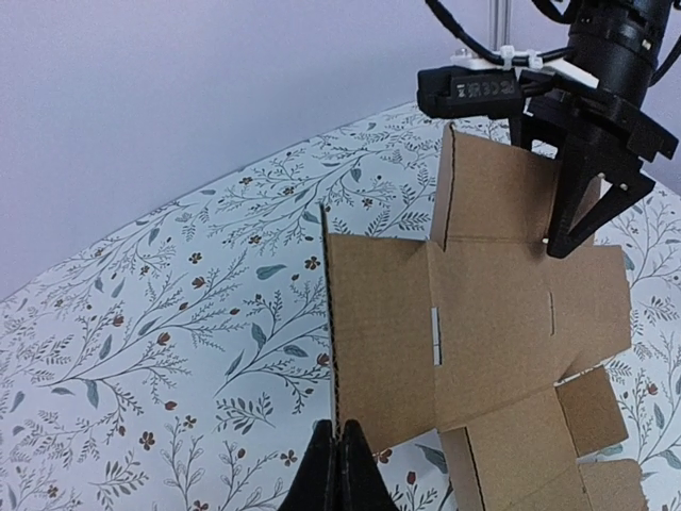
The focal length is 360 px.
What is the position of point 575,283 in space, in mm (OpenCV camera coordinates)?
(169, 24, 220)

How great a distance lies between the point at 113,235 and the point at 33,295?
15.8 cm

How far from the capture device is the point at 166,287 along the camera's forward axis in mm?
376

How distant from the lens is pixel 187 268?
390 millimetres

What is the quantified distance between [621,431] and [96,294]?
1.748 feet

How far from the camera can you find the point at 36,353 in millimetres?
327

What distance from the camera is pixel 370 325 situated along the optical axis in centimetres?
14.7

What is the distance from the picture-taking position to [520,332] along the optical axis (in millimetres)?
195

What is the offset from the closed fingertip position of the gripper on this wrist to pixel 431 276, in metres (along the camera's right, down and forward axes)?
(0.046, -0.040, 0.080)

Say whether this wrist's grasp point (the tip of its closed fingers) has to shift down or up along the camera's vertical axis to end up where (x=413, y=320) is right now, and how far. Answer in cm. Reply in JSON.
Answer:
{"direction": "up", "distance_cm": 2.0}

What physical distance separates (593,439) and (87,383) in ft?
1.454

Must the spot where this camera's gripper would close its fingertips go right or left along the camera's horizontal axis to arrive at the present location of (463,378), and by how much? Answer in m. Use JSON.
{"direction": "right", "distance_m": 0.066}

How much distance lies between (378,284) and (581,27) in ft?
0.623

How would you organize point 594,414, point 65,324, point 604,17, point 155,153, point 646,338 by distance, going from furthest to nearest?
1. point 155,153
2. point 65,324
3. point 646,338
4. point 594,414
5. point 604,17

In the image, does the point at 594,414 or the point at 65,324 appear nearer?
the point at 594,414

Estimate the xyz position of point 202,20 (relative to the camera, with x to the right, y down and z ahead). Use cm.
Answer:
(-16.6, -28.2, 36.5)

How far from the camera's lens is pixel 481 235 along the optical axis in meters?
0.184

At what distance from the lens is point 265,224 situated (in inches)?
16.69

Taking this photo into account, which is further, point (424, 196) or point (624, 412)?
point (424, 196)

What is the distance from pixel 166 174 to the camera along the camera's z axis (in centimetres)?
46.3

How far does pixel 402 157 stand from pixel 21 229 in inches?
21.77

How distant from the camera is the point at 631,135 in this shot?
0.133 meters

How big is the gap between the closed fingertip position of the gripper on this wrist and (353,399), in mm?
45

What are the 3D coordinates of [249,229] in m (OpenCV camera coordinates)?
(-0.104, -0.024, 0.422)

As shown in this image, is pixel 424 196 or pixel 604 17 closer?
pixel 604 17

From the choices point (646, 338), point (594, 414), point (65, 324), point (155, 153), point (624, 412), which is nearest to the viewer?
point (594, 414)

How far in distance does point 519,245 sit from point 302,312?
0.667ft
